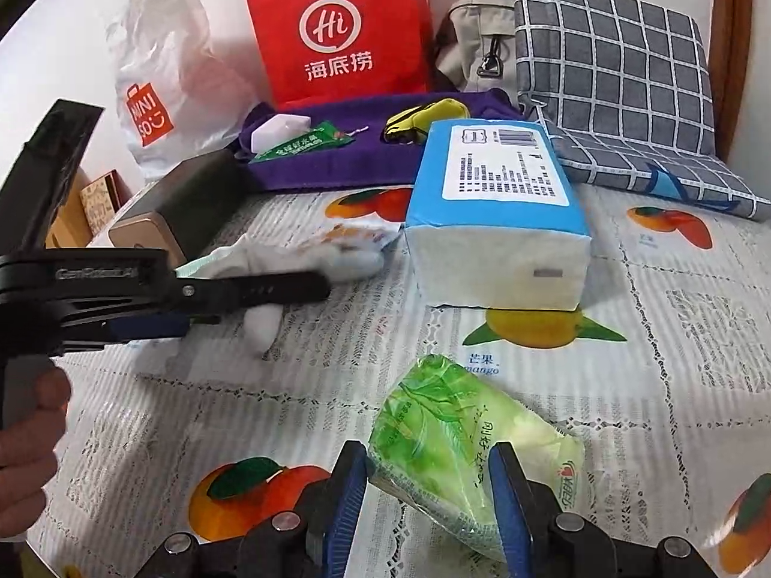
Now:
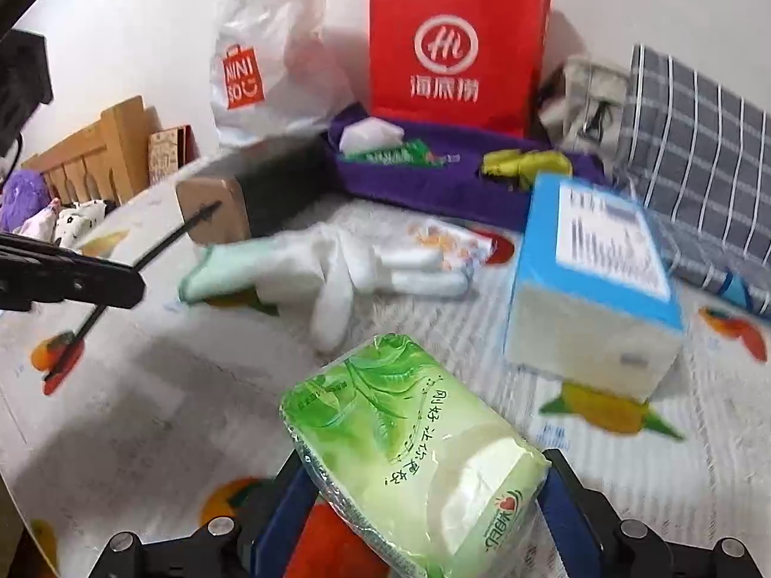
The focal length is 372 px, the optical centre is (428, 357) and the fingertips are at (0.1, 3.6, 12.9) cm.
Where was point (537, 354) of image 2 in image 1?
[450, 290]
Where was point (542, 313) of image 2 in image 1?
[439, 250]
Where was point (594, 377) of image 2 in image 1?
[515, 298]
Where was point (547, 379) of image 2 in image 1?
[471, 312]
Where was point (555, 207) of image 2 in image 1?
[445, 149]
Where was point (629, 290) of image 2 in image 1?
[524, 207]
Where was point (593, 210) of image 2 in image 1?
[486, 142]
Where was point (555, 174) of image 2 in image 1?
[449, 118]
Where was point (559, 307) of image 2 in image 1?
[453, 240]
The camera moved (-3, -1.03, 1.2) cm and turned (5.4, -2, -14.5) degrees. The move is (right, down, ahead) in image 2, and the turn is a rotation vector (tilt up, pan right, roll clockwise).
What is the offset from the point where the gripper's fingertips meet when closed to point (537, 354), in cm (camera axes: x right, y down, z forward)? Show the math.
Match in image 1: (450, 290)
Lens distortion: small
Without the rotation = (450, 290) rotated by (-5.4, 2, 14.5) degrees = (474, 334)
Parallax in x = 474 − 537 = -63 px
Pixels from centre = 474 − 428 = 46 px
Depth = (focal length × move right − pixels from centre × move ahead) ÷ parallax = (372 × (-3) − 46 × 1.2) ÷ (-63) = (-1116 − 55.2) ÷ (-63) = -1171.2 ÷ (-63) = 18.6 cm
Right of the camera ≈ 5.7 cm
Down from the camera ≈ -0.2 cm
Offset = (right, down, depth) − fingertips = (5.7, -0.2, 18.6) − (0.1, 3.6, 12.9) = (5.6, -3.8, 5.7) cm
Is that point where the fingertips would close? no
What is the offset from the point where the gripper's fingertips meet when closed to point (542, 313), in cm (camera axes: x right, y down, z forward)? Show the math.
Match in image 1: (439, 250)
Lens distortion: small
Without the rotation = (439, 250) rotated by (-5.4, 2, 14.5) degrees = (473, 294)
Parallax in x = 473 − 542 = -69 px
Pixels from centre = 473 − 428 = 45 px
Depth = (focal length × move right − pixels from centre × move ahead) ÷ parallax = (372 × (-3) − 45 × 1.2) ÷ (-69) = (-1116 − 54) ÷ (-69) = -1170 ÷ (-69) = 17.0 cm
Right of the camera ≈ 5.4 cm
Down from the camera ≈ -2.1 cm
Offset = (right, down, depth) − fingertips = (5.4, -2.1, 17.0) − (0.1, 3.6, 12.9) = (5.3, -5.7, 4.1) cm
Is that point where the fingertips would close? no
